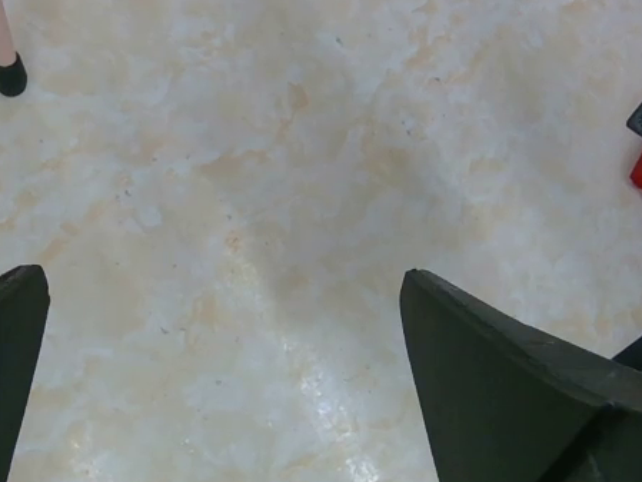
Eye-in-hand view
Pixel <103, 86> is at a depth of 37.4 cm.
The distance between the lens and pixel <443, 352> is 12.6 cm.
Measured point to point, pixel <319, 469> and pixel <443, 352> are 30.3 cm apart.
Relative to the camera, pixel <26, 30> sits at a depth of 35.8 cm.
